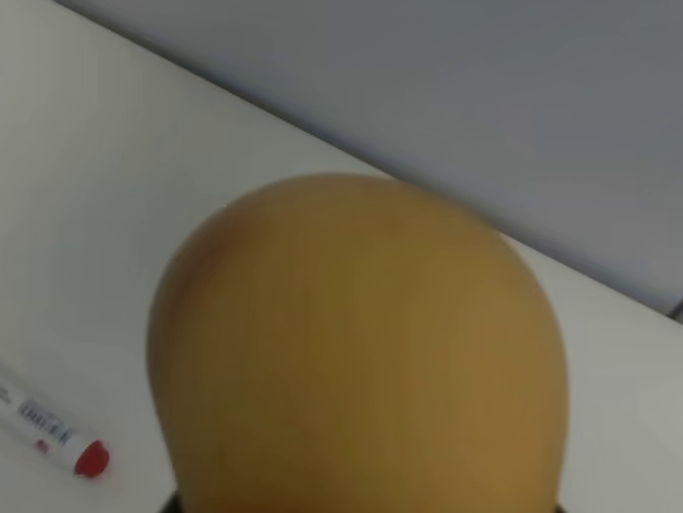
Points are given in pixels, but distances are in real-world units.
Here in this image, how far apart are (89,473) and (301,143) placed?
0.599ft

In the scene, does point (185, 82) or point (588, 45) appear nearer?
point (588, 45)

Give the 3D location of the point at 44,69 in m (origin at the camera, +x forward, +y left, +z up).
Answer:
(0.494, 0.149, 0.093)

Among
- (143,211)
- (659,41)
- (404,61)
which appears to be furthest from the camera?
(143,211)

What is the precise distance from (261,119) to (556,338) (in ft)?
0.585

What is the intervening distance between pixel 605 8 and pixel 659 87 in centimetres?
3.2

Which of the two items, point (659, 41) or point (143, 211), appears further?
point (143, 211)

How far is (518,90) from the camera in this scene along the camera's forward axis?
0.349 metres

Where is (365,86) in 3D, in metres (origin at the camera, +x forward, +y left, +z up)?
(0.409, -0.010, 0.071)

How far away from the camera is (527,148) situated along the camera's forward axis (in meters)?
0.377

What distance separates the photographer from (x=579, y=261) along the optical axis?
429 millimetres

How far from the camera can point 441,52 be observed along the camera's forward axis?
35.7 cm

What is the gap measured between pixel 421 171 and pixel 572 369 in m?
0.109

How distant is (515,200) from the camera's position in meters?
0.416

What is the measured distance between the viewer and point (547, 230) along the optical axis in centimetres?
42.0

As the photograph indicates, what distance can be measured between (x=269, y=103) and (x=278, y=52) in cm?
5.1

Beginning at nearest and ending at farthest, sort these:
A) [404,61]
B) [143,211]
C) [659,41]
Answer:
[659,41], [404,61], [143,211]

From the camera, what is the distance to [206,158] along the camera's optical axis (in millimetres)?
471

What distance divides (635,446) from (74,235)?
10.41 inches

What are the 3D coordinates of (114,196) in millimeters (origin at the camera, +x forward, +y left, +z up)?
(463, 107, 28)

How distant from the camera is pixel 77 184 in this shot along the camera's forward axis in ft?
1.528

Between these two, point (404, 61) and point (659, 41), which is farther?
point (404, 61)

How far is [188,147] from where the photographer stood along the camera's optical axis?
474 mm
